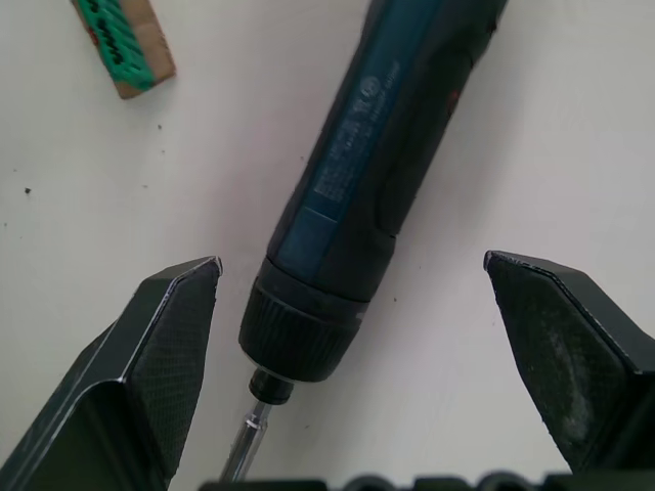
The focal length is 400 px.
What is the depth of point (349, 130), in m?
0.11
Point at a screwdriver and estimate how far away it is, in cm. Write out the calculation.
Pixel: (331, 246)
Opposite edges: (287, 205), (392, 253)
Size in the image = sqrt((392 - 287)^2 + (253 - 205)^2) = 115 px
True size: about 3.4 cm
Distance = focal length * true size / size in the image = 400 * 3.4 / 115 = 11.8 cm
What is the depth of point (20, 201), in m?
0.17
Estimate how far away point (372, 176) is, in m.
0.11
